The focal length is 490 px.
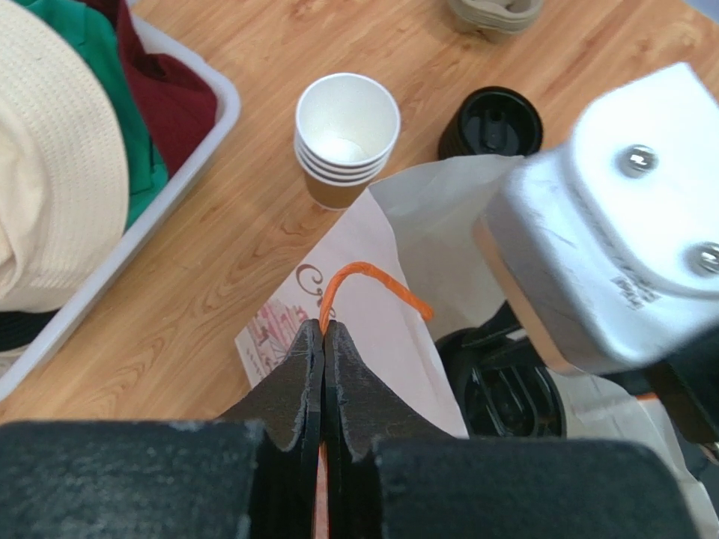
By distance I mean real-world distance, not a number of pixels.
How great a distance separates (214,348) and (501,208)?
1.381ft

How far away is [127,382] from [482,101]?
1.466ft

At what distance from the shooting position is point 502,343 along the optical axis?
0.746ft

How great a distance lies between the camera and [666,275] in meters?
0.081

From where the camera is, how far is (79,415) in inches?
17.26

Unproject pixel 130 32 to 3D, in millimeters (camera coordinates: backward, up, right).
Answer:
(-406, 205, -198)

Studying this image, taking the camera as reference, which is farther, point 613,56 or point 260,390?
point 613,56

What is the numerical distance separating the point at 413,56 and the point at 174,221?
344 millimetres

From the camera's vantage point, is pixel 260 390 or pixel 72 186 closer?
pixel 260 390

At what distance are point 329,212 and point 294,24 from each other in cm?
25.0

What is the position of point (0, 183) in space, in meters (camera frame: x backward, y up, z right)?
(-0.313, 0.059, -0.245)

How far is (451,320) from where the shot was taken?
24.6 centimetres

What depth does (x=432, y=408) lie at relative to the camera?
0.637 ft

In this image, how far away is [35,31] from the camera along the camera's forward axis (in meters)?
0.325

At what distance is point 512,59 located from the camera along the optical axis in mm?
611

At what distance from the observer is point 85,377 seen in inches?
17.63

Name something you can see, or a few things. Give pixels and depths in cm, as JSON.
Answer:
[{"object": "white basket", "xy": [179, 180], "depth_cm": 40.3}]
